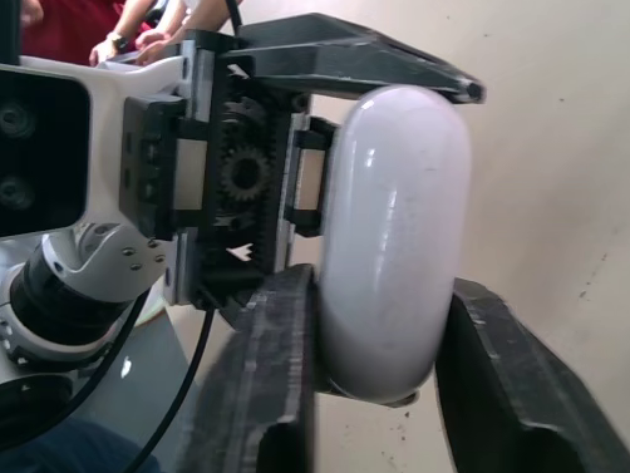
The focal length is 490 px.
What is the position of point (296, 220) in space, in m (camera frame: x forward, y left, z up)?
(0.151, 0.005, 0.005)

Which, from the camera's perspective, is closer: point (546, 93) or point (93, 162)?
point (93, 162)

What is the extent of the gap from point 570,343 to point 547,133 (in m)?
0.099

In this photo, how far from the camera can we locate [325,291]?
0.079 m

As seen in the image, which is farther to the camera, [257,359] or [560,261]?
[560,261]

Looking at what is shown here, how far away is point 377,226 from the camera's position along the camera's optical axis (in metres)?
0.073

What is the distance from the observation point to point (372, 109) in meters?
0.076

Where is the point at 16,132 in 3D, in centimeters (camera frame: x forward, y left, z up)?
(12.4, 7.3, 2.6)

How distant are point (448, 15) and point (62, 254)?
0.888 feet

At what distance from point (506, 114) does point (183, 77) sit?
6.71 inches

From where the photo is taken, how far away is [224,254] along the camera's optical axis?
0.146m

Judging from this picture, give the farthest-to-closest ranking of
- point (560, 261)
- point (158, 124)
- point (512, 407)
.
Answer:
point (560, 261)
point (158, 124)
point (512, 407)

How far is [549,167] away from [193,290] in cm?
15.9

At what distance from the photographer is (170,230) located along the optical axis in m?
0.135

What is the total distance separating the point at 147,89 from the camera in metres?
0.147

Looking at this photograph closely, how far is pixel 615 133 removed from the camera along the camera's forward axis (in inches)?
7.64

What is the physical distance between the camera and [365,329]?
0.074 metres
